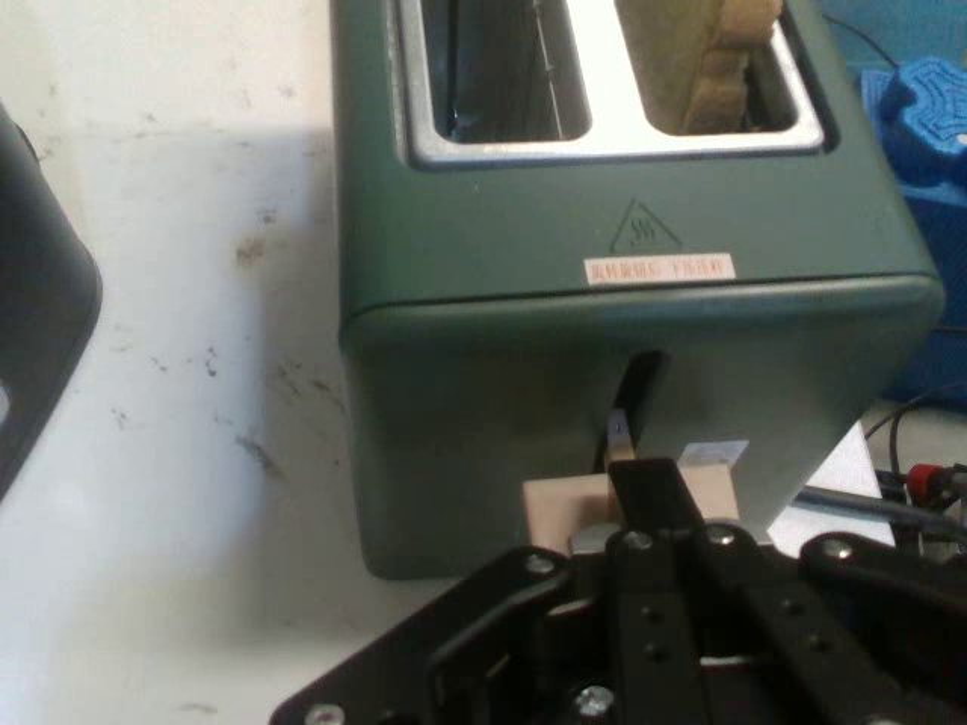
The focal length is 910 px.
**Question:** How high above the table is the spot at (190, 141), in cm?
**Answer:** around 0.0 centimeters

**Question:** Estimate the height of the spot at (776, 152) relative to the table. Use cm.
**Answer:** around 15.4 centimeters

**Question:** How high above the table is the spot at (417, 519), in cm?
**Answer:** around 5.8 centimeters

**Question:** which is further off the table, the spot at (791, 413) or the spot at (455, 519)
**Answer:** the spot at (791, 413)

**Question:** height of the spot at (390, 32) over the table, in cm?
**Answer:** around 15.2 centimeters

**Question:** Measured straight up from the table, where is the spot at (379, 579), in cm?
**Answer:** around 0.0 centimeters

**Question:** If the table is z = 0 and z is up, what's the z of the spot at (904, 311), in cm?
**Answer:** around 14.8 centimeters

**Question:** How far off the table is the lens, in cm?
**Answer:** around 29.9 centimeters

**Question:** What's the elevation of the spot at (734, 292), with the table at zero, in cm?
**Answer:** around 15.3 centimeters

